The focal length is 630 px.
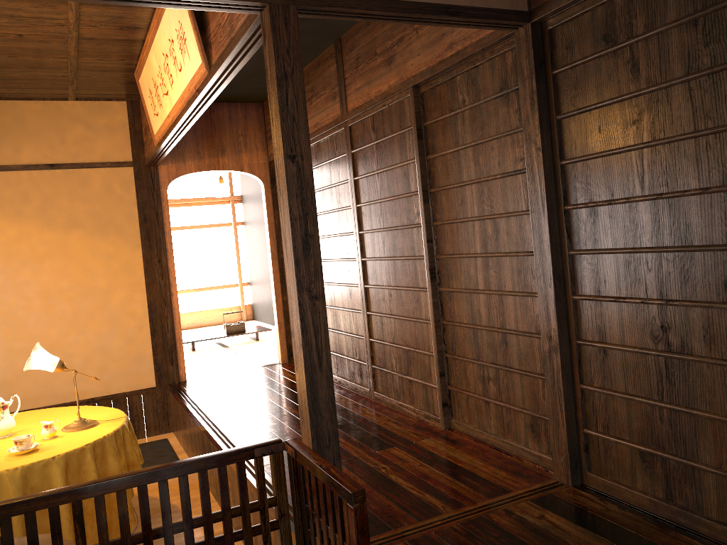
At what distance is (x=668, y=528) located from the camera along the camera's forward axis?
2285 millimetres

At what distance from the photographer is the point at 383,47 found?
12.7 feet

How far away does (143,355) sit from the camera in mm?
5676

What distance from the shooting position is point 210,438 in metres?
4.03

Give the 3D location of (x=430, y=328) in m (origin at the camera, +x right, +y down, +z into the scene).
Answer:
(0.40, 0.44, 3.73)

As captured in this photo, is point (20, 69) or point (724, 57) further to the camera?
point (20, 69)

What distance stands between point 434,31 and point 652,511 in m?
2.48

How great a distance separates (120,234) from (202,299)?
346 inches

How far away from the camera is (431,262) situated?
144 inches

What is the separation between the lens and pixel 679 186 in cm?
219

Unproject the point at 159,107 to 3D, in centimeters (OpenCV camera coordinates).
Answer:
(-142, -102, 438)

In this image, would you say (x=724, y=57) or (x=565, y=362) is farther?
(x=565, y=362)

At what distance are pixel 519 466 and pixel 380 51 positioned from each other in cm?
254

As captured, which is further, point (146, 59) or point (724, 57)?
point (146, 59)

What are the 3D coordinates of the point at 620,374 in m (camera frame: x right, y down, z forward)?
(1.02, 0.48, 2.51)

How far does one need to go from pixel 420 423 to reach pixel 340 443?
0.54 m

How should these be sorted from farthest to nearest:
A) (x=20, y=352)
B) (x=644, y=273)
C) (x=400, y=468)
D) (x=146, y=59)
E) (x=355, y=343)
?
1. (x=20, y=352)
2. (x=355, y=343)
3. (x=146, y=59)
4. (x=400, y=468)
5. (x=644, y=273)

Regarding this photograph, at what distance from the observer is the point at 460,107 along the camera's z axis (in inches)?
131

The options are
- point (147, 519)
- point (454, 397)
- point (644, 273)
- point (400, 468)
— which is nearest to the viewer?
point (147, 519)

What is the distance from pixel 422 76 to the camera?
3.50 m

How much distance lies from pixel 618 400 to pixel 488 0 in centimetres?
172

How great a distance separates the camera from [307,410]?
2.24 metres

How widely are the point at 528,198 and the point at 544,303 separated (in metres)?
0.50
